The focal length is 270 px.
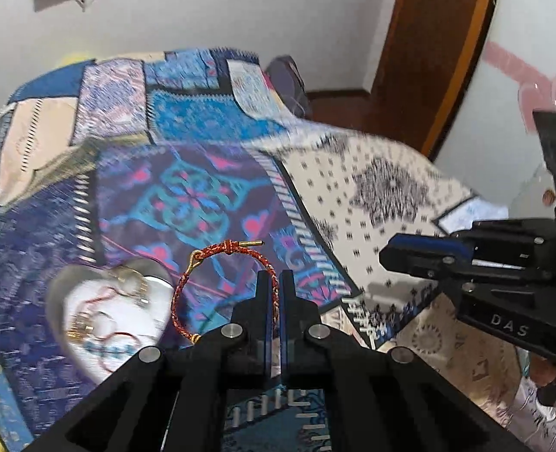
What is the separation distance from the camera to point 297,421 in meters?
0.14

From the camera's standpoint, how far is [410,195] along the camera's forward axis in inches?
10.27

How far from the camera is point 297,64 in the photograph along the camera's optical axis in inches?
61.41

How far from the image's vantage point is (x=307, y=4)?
1.21 metres

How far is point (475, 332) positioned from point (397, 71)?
2.05 metres

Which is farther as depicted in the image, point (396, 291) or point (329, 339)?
point (396, 291)

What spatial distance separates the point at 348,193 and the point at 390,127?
1845 millimetres

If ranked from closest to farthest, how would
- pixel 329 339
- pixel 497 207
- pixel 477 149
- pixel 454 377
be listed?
pixel 329 339 → pixel 454 377 → pixel 497 207 → pixel 477 149

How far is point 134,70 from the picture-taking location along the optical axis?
0.51 m

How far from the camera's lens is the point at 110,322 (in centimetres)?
14.4

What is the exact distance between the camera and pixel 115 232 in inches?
8.12

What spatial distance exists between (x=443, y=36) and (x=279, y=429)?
202.8cm

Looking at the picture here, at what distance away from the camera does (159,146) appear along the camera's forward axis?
0.974ft

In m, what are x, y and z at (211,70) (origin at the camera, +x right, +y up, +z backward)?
(-0.176, 0.406, -0.593)

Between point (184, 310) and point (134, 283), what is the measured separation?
4.3 centimetres

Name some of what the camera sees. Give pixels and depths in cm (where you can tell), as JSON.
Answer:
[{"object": "wooden door", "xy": [440, 20], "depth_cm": 110.8}, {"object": "white heart-shaped dish", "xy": [112, 323], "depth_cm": 14.4}, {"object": "red braided bracelet", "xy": [178, 301]}]

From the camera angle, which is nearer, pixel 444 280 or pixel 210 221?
pixel 444 280

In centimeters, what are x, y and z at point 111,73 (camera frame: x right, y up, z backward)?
(-41.9, 37.5, -48.5)
